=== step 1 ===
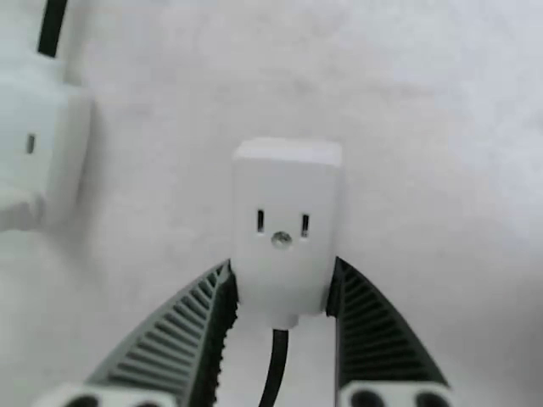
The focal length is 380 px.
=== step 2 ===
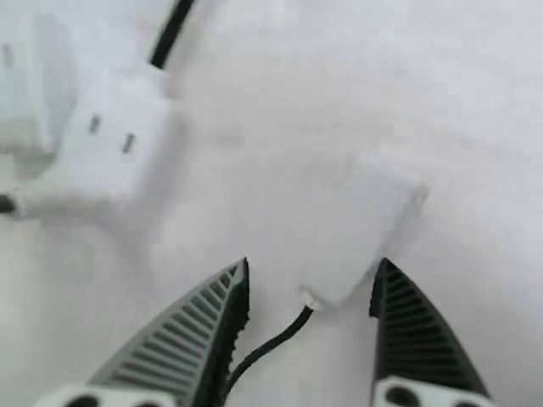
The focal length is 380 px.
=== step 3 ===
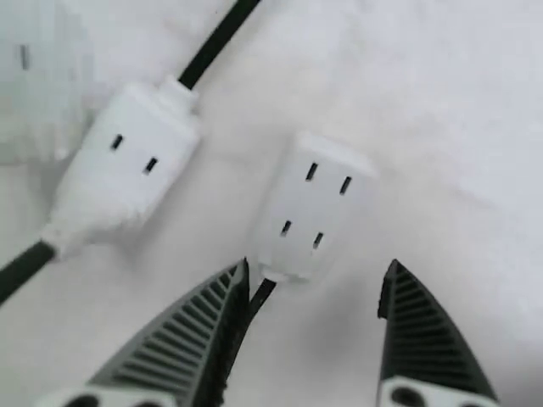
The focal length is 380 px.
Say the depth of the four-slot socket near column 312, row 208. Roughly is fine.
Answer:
0.14 m.
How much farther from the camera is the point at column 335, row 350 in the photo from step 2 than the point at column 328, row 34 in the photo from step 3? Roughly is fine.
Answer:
0.04 m.
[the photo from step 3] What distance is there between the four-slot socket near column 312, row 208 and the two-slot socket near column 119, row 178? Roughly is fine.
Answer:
0.07 m.
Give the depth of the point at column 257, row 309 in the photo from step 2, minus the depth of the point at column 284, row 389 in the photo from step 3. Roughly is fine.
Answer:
-0.05 m.
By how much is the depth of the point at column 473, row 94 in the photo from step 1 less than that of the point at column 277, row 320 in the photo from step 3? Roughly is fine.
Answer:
0.06 m.
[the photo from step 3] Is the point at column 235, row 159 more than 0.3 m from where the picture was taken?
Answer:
Nope.
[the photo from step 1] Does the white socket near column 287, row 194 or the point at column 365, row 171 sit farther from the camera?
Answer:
The point at column 365, row 171.
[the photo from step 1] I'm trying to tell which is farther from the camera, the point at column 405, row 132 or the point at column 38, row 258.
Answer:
The point at column 38, row 258.
